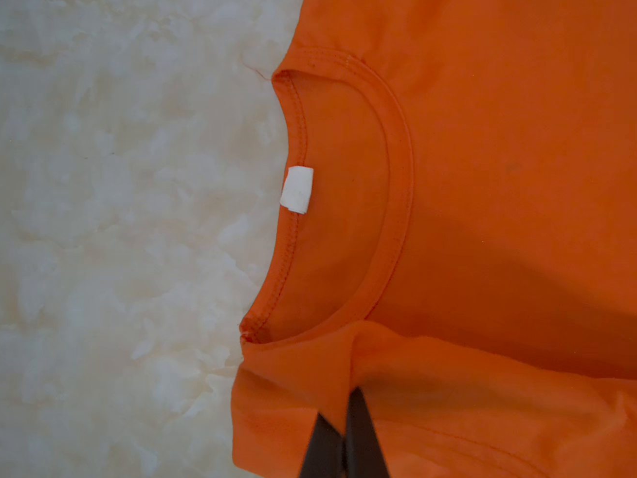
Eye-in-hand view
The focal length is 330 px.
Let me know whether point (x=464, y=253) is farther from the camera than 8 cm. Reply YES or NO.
YES
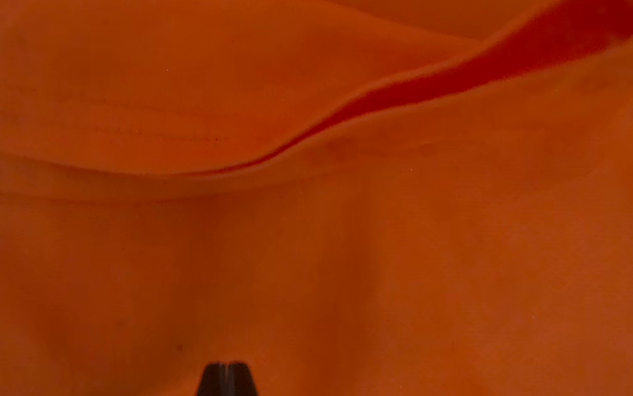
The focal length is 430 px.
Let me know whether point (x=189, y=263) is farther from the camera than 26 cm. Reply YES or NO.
NO
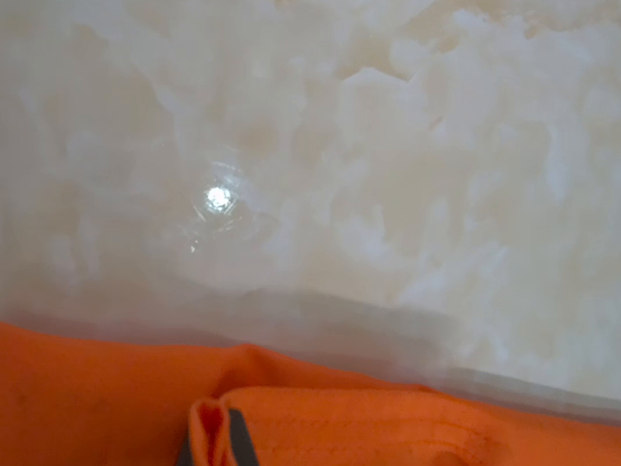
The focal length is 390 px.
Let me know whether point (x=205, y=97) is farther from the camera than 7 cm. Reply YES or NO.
YES
